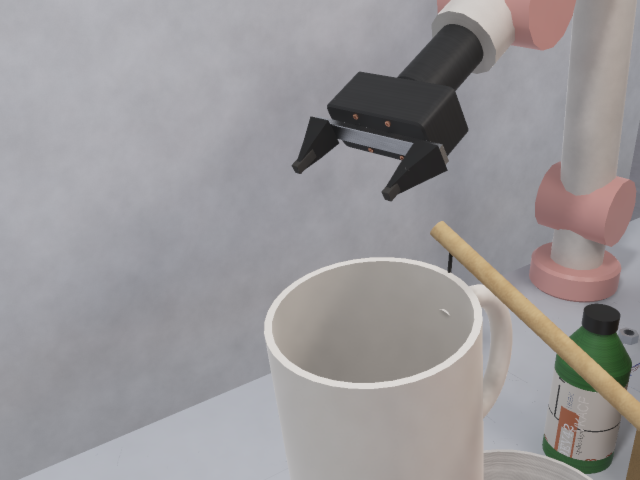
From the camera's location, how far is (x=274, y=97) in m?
0.958

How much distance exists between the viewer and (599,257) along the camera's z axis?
3.305ft

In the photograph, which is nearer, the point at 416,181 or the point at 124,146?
the point at 416,181

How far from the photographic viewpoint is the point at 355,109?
64.2 cm

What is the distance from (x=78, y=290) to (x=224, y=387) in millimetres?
268

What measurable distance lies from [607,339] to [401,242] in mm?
521

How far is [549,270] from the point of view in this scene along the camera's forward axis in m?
1.009

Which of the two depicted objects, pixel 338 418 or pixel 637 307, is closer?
pixel 338 418

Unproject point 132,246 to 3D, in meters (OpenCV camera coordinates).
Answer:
(-0.209, 0.007, 0.910)

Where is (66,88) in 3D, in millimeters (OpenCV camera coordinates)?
(-248, -148, 800)

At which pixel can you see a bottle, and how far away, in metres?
(578, 405), 0.702 metres

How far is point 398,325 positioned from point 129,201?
58.2 centimetres

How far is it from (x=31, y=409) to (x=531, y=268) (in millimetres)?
624

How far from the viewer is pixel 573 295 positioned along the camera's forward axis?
3.280 feet

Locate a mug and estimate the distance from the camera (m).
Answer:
[384,343], 0.371 m

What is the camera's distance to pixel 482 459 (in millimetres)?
339

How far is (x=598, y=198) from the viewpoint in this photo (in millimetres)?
954

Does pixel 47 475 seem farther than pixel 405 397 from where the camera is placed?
Yes

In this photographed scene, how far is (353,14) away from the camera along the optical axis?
98.7 cm
